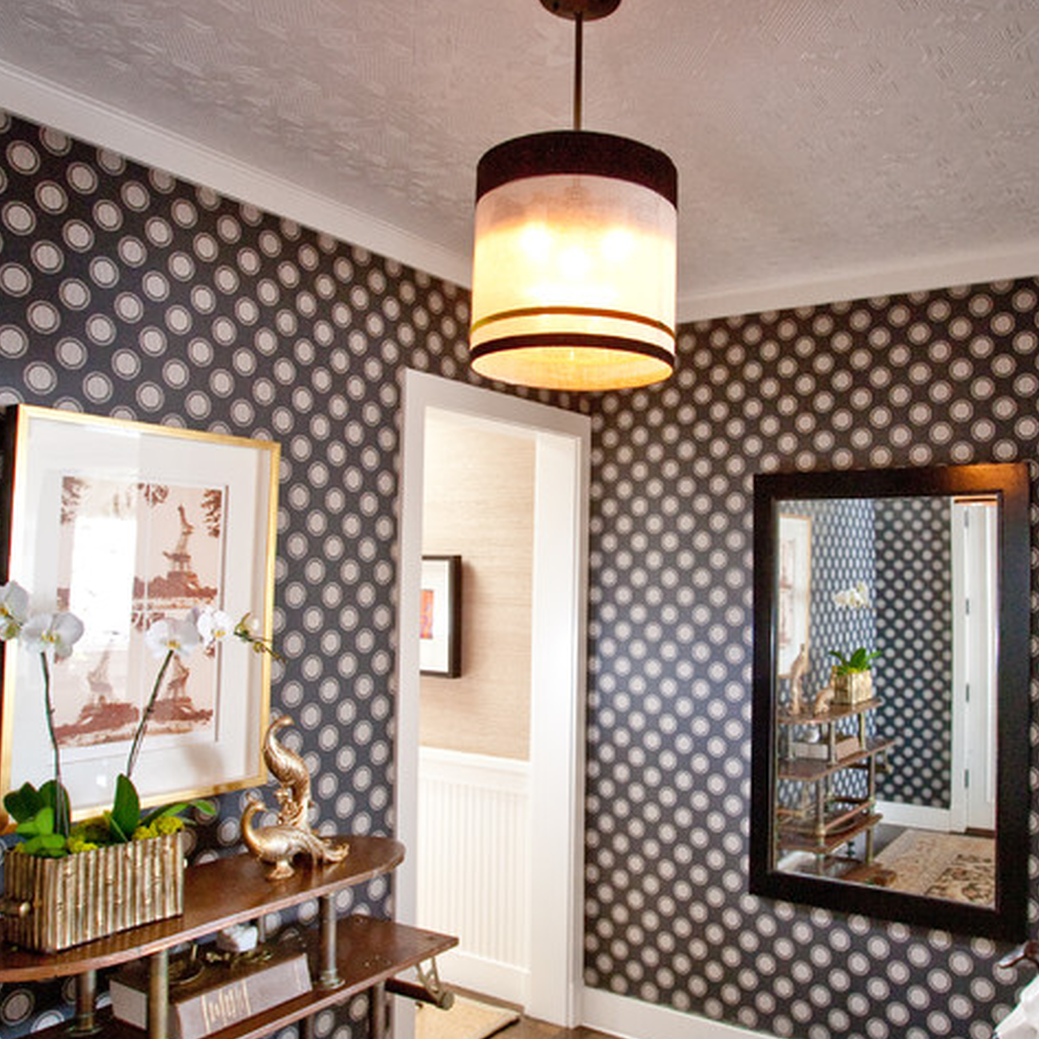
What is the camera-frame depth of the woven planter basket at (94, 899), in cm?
182.5
